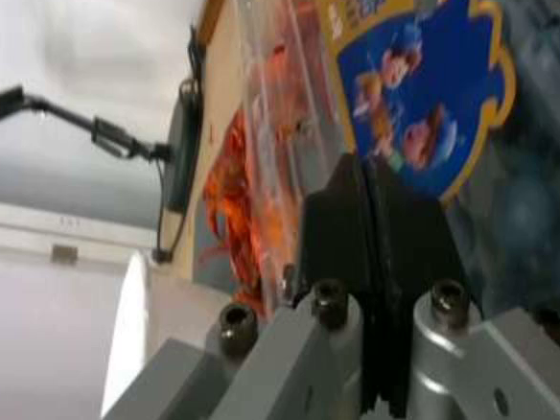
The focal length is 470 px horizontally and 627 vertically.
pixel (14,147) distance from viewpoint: 961 millimeters
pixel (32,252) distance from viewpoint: 906 millimeters
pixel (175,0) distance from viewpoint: 680 millimeters
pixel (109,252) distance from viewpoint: 965 millimeters
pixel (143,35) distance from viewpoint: 770 millimeters
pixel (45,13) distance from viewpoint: 731 millimeters
